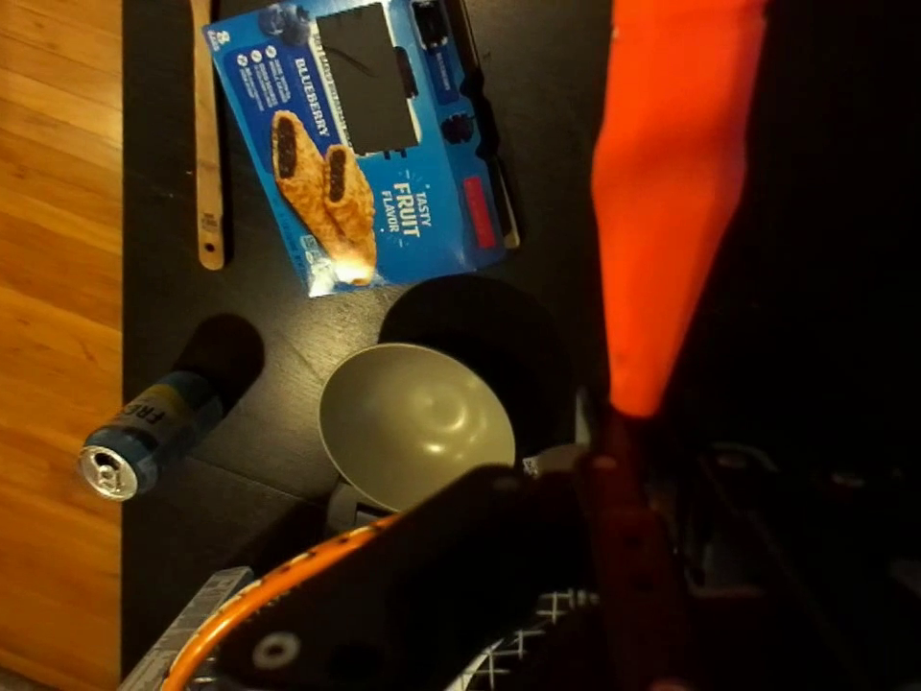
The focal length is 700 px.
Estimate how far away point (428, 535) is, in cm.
10.5
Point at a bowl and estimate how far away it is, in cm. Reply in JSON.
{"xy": [413, 421], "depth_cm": 61.1}
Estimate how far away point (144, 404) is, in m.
0.604
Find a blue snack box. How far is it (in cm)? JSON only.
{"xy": [366, 143], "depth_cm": 47.9}
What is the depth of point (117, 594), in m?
2.189
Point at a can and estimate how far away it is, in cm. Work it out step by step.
Location: (158, 421)
Endpoints: (125, 404), (173, 461)
Size in the image = √((173 − 125)² + (461 − 404)²) = 75 px
Actual size ≈ 6.2 cm
Distance from the camera = focal length × actual size / size in the image = 700 × 6.2 / 75 = 57.9 cm
